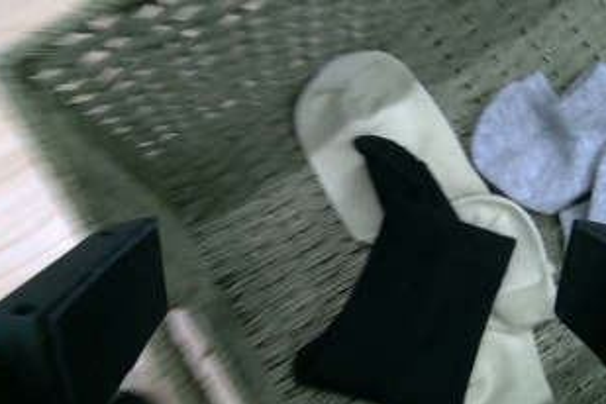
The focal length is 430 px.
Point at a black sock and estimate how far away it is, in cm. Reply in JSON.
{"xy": [416, 285], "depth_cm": 20.0}
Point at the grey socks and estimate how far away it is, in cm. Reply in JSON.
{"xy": [593, 148], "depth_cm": 21.9}
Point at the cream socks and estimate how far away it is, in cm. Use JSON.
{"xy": [377, 97], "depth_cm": 24.0}
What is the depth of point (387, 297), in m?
0.202
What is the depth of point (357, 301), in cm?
20.3
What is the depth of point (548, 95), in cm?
23.2
